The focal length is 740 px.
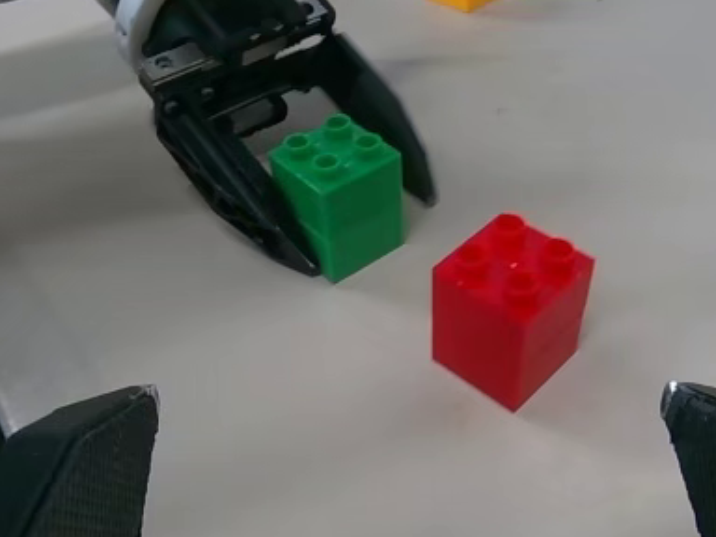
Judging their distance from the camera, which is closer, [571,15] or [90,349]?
[90,349]

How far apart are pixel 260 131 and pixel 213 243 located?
0.069m

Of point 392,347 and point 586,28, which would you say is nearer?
point 392,347

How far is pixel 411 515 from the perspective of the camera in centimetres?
17.7

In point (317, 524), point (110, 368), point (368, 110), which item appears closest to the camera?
point (317, 524)

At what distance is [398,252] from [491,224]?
0.172ft

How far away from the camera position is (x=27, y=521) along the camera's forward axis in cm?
6.1

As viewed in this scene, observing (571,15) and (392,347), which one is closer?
(392,347)

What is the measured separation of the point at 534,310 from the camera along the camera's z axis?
178 millimetres

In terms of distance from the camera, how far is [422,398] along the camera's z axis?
204mm

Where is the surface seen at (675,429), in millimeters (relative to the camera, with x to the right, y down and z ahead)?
(43, 22, 98)

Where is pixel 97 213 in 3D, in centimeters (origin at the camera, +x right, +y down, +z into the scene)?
(-9.6, -2.0, 27.5)

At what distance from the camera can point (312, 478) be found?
0.613 feet

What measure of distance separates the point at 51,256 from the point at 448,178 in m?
0.145

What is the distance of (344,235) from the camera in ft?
0.756

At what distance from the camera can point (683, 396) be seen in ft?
0.318

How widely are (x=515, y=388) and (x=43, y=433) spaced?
0.459ft

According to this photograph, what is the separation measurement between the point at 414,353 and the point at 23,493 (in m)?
0.159

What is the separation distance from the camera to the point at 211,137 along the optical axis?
0.801 ft

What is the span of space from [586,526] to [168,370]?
12.4 centimetres

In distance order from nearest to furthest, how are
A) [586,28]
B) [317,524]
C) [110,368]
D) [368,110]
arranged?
[317,524]
[110,368]
[368,110]
[586,28]

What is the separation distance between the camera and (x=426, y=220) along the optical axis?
259mm

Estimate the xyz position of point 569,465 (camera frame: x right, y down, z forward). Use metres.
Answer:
(0.054, 0.050, 0.184)
